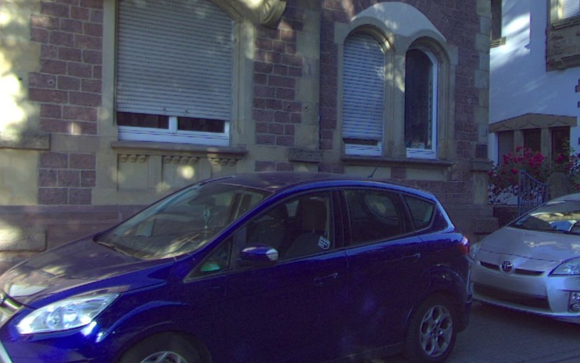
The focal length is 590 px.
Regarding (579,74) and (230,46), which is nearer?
(230,46)

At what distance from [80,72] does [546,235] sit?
5702 mm

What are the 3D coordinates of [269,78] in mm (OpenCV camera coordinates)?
(-300, -1391, 8258)

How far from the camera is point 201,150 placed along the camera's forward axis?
759 cm

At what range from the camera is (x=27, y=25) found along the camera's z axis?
248 inches

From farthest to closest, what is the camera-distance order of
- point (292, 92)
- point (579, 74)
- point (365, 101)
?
point (579, 74) > point (365, 101) > point (292, 92)

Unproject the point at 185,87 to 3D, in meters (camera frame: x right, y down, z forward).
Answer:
(-1.39, -1.20, 7.68)

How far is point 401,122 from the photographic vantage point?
463 inches

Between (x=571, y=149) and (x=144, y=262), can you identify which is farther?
(x=571, y=149)

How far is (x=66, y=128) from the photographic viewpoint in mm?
6636

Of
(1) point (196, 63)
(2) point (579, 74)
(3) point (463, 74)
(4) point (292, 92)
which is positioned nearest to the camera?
(1) point (196, 63)

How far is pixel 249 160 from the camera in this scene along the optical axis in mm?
8069

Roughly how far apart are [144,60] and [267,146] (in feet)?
6.66

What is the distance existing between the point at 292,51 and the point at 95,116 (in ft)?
10.0

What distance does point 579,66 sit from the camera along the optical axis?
15.2 m

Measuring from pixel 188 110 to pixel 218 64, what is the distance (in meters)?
0.79

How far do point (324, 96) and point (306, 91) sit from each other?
1.96 ft

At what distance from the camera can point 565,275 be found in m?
6.42

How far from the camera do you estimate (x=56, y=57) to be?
659cm

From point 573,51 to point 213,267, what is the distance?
13871mm

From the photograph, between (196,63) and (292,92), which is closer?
(196,63)

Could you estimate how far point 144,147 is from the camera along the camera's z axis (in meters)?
7.16

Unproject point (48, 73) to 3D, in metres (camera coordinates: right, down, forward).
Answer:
(-2.76, -1.19, 6.51)
